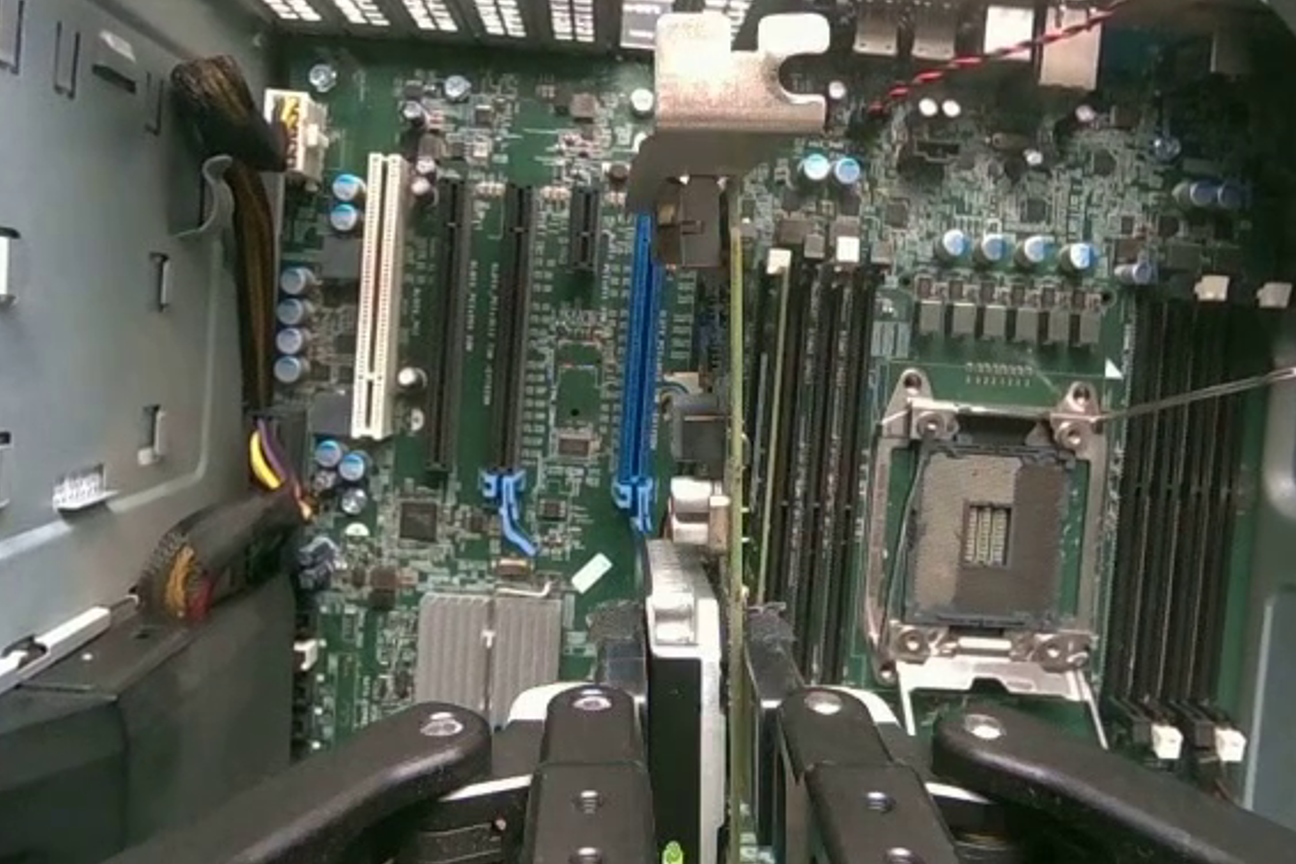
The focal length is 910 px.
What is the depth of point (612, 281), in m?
0.286
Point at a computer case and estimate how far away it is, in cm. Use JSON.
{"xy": [44, 256], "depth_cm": 17.9}
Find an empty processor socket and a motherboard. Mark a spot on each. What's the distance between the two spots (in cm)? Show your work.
Empty processor socket: at (991, 527), depth: about 29.2 cm
Motherboard: at (525, 394), depth: about 28.6 cm
Difference in the image plane: about 15.6 cm
Depth difference = 29.2 - 28.6 = 0.6 cm
Total distance = sqrt(difference in the image plane^2 + depth difference^2) = sqrt(15.6^2 + 0.6^2) = 15.6 cm
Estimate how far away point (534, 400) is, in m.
0.286
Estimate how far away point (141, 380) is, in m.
0.220
